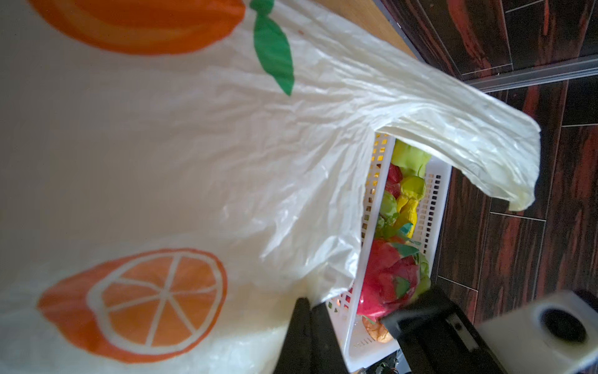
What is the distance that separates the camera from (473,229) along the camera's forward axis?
64.0 cm

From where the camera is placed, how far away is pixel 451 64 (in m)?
0.581

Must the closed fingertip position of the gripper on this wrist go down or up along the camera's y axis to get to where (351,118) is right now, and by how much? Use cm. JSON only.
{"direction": "up", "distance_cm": 8.3}

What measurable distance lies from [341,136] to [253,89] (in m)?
0.041

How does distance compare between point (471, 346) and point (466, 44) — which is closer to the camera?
point (471, 346)

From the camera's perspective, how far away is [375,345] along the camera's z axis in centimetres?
28.5

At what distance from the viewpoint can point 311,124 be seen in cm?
8.9

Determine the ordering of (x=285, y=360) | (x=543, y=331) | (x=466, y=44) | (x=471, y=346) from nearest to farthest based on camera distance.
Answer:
(x=285, y=360) → (x=543, y=331) → (x=471, y=346) → (x=466, y=44)

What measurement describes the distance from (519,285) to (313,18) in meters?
0.800

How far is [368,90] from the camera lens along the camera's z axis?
104 mm

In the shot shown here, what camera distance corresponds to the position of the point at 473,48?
1.661 feet

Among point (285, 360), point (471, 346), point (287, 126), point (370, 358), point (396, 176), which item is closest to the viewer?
point (285, 360)

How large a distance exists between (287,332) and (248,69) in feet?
0.293

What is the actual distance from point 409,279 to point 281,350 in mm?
249

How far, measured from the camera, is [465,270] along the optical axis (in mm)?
649

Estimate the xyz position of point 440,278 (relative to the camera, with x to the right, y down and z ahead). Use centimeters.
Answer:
(44.0, 27.4, 70.0)

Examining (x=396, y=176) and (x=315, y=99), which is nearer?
(x=315, y=99)

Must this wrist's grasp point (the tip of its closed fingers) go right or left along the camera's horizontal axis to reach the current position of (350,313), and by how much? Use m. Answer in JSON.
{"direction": "right", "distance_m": 0.049}

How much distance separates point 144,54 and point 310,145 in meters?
0.060

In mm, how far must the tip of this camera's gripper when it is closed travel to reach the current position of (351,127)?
81

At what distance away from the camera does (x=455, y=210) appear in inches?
26.60

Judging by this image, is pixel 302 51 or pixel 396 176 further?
pixel 396 176

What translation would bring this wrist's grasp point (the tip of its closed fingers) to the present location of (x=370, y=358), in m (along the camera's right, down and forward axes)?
(0.079, 0.150, 0.173)

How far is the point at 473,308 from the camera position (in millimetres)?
634

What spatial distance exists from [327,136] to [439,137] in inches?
3.90

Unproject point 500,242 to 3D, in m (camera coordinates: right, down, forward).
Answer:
(0.545, 0.138, 0.595)

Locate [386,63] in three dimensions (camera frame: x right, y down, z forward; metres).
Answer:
(0.040, -0.061, 0.108)
